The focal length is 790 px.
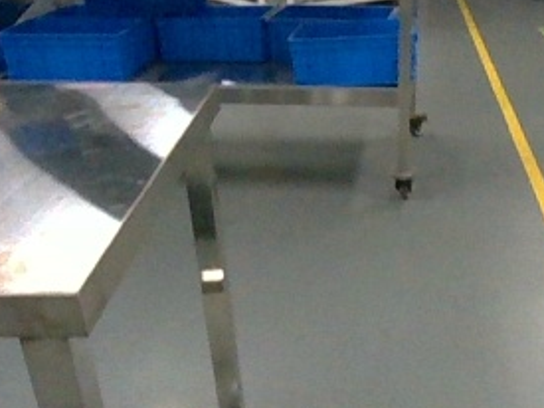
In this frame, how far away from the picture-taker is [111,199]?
79.9 cm

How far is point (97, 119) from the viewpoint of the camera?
105.1 cm

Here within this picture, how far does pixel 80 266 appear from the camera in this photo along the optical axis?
66.1 centimetres

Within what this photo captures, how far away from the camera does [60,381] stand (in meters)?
0.657

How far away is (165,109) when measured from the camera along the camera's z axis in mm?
1090

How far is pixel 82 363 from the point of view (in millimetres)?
665

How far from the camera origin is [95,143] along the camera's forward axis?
3.169 feet

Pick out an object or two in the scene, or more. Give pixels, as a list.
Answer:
- crates [143,42]
